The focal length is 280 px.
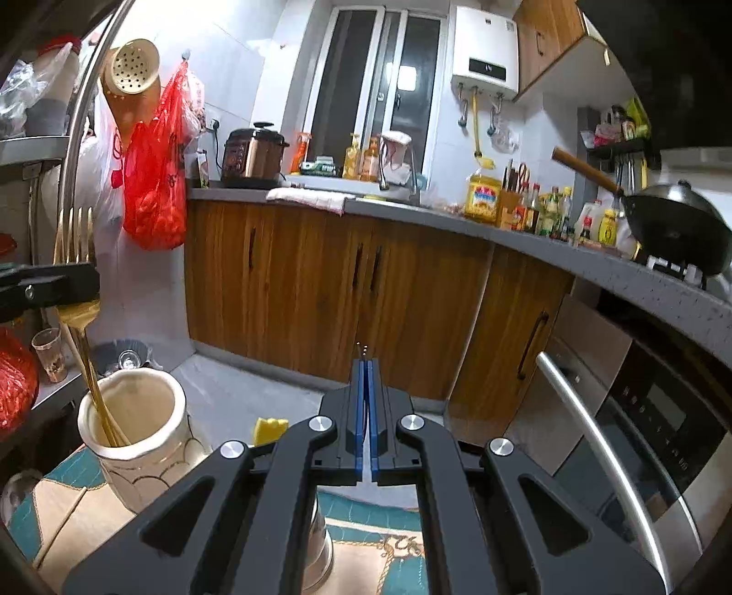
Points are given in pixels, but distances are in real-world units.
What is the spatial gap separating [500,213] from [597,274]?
97.8cm

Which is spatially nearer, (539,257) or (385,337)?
(539,257)

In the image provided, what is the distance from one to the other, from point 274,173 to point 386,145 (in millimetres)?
500

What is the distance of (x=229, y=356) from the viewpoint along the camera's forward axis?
1162 mm

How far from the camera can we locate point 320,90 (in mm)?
1360

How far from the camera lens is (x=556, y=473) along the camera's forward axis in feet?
0.964

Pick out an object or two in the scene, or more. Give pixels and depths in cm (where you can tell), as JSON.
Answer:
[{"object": "yellow sponge", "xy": [271, 427]}, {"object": "chopstick", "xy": [55, 534]}, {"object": "cream holder", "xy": [142, 440]}, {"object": "teal-and-tan mat", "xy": [366, 512], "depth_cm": 22.5}, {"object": "gold fork", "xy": [75, 238]}]

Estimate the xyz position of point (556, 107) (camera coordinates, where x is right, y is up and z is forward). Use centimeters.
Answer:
(92.0, 91.4, 85.5)

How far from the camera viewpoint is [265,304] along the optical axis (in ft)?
3.409

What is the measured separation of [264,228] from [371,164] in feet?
2.450

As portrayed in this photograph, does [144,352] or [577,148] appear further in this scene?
[577,148]

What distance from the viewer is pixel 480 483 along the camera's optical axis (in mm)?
61

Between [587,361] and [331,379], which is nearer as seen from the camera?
[587,361]

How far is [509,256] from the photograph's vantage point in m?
0.702

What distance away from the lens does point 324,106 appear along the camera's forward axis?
1.394m

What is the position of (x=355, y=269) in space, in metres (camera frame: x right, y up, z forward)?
(-0.023, 0.105, 0.946)

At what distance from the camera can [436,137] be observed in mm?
1260

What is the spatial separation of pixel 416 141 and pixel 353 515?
5.492 feet
